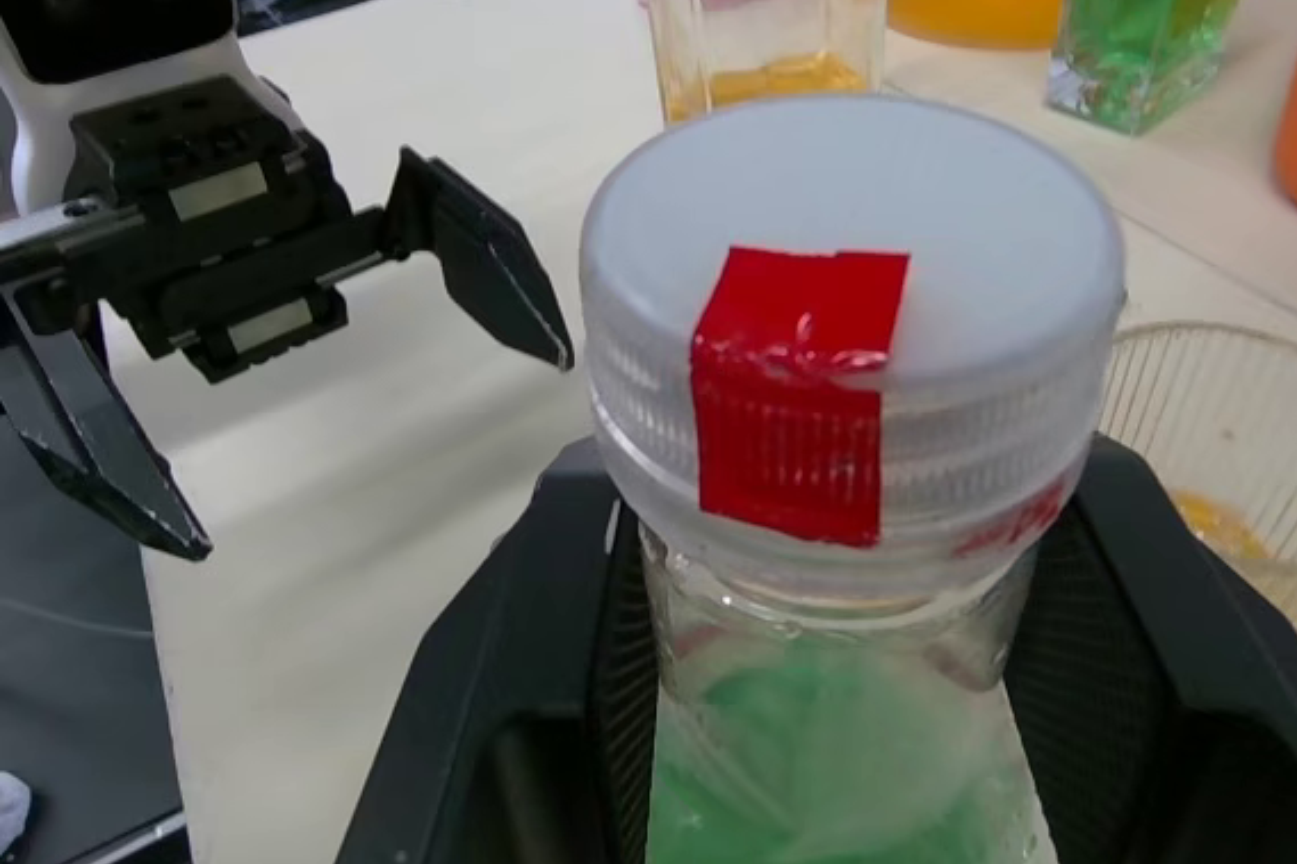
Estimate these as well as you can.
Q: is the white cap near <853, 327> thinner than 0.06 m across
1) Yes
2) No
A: 1
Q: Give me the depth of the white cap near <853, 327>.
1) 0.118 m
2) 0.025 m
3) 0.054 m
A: 3
